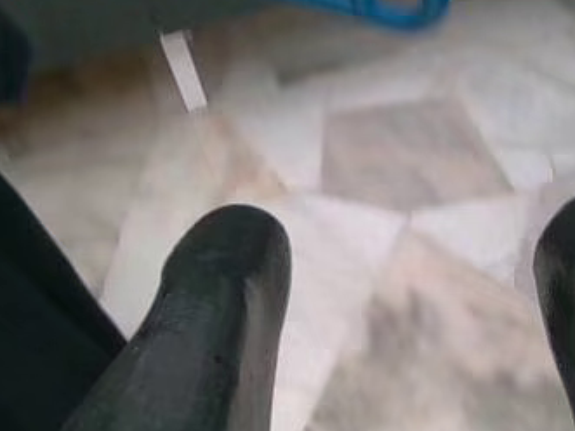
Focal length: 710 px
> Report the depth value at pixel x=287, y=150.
1.148 m
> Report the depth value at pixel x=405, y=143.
1.097 m
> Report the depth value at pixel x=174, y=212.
1.104 m
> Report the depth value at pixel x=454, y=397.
0.796 m
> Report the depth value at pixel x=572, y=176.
0.975 m
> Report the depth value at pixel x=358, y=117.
1.165 m
